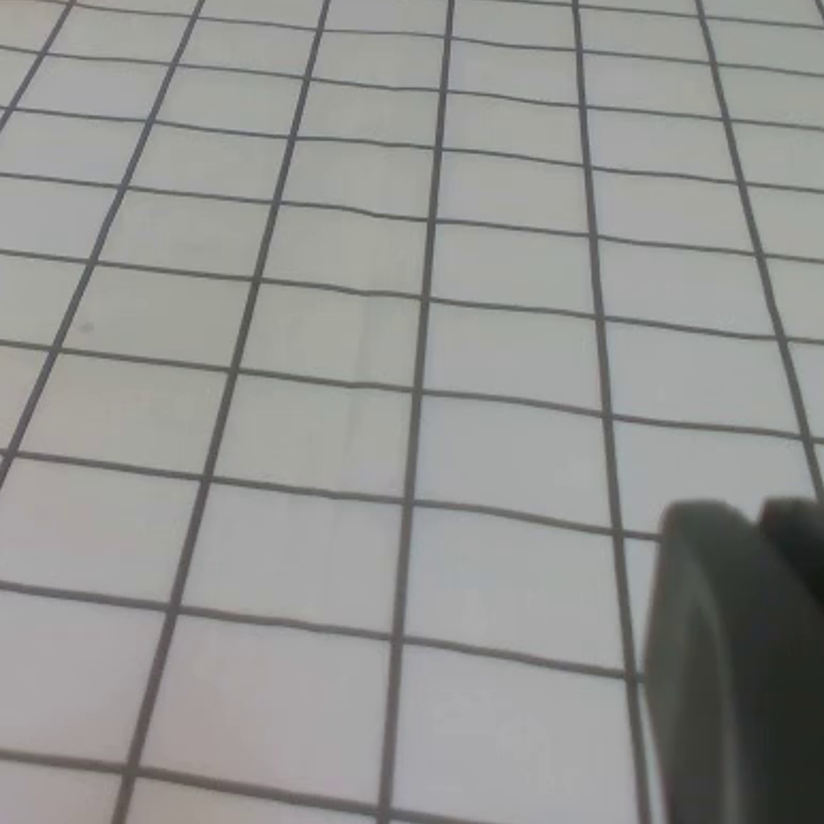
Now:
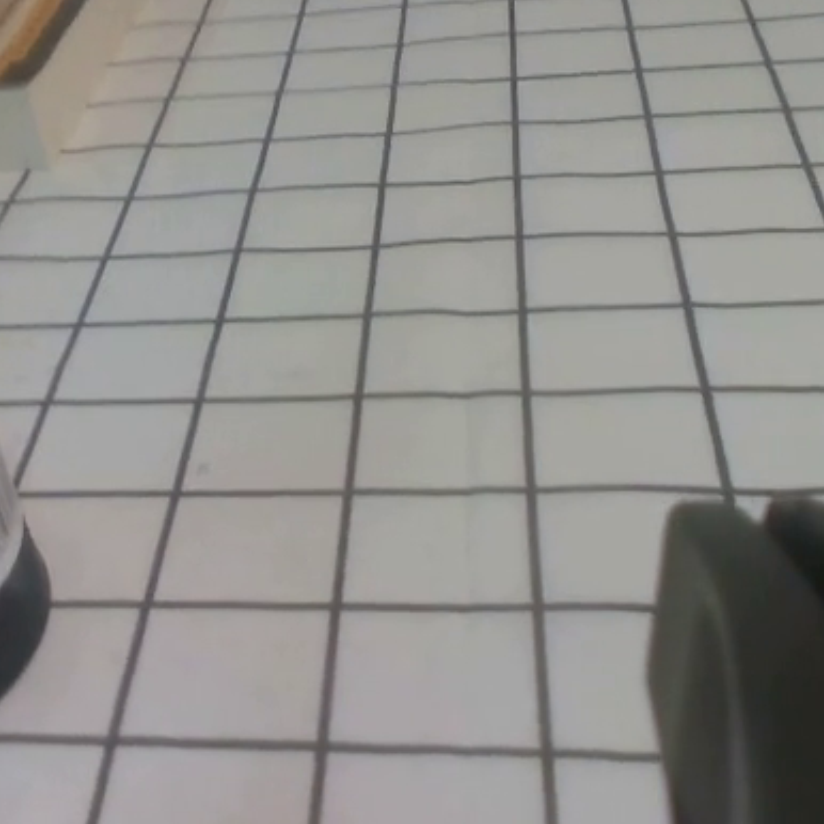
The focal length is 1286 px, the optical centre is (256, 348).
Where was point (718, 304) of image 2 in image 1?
[623, 239]
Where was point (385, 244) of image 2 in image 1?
[302, 136]
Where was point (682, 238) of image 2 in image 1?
[596, 171]
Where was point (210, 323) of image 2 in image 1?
[112, 188]
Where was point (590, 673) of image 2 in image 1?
[451, 570]
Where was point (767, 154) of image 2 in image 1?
[690, 104]
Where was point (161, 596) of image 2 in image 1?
[26, 447]
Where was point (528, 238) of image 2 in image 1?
[446, 150]
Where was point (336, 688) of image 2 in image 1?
[196, 557]
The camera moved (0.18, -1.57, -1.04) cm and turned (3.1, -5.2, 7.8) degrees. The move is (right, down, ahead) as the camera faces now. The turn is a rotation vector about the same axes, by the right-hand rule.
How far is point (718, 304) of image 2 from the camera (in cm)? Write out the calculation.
Match in image 1: (623, 239)
Lens distortion: small
Without the rotation = (623, 239) rotated by (-3.1, 5.2, -7.8) degrees = (737, 248)
Disparity in y = 248 - 304 = -56 px
Pixels from centre = 248 - 348 = -100 px
Depth = (focal length * move down - pixels from centre * move ahead) / disparity = (1286 * (-1.57) - (-100) * (-1.04)) / (-56) = (-2019.02 - 104) / (-56) = -2123.02 / (-56) = 37.9 cm
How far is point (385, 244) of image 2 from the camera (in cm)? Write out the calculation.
Match in image 1: (302, 136)
Lens distortion: small
Without the rotation = (302, 136) rotated by (-3.1, 5.2, -7.8) degrees = (394, 193)
Disparity in y = 193 - 244 = -51 px
Pixels from centre = 193 - 348 = -155 px
Depth = (focal length * move down - pixels from centre * move ahead) / disparity = (1286 * (-1.57) - (-155) * (-1.04)) / (-51) = (-2019.02 - 161.2) / (-51) = -2180.22 / (-51) = 42.7 cm
